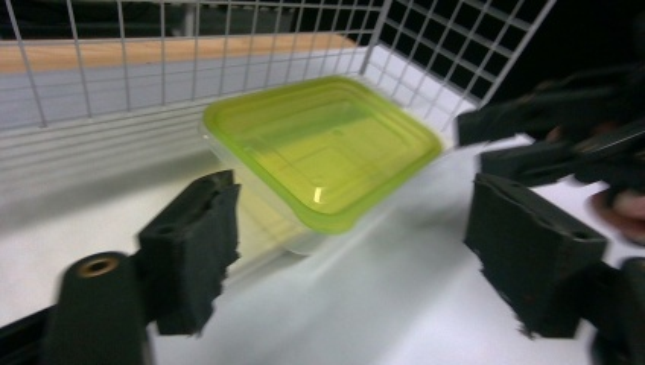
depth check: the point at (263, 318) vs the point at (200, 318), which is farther point at (263, 318)
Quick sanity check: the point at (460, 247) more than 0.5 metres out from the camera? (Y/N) N
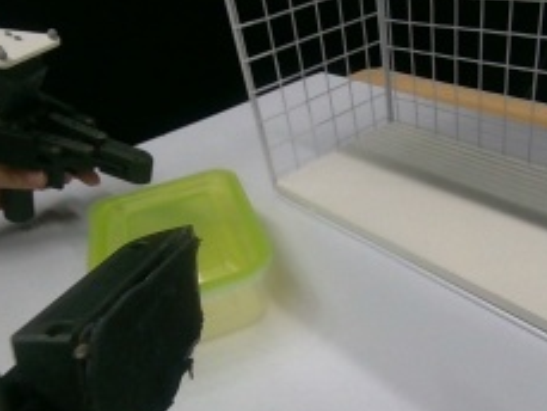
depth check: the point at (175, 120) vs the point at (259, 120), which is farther point at (175, 120)
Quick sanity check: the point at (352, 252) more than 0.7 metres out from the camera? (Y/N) N
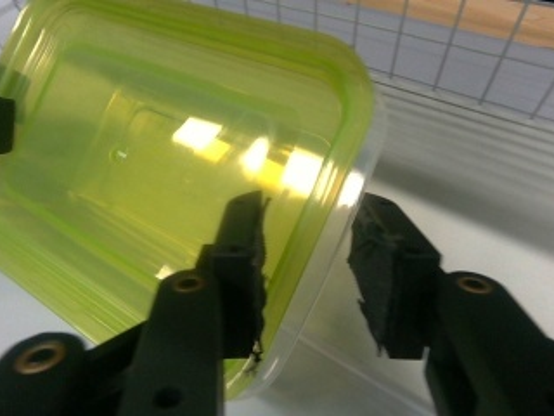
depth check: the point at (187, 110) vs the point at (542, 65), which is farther point at (542, 65)
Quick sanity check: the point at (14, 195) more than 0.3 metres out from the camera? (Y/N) N
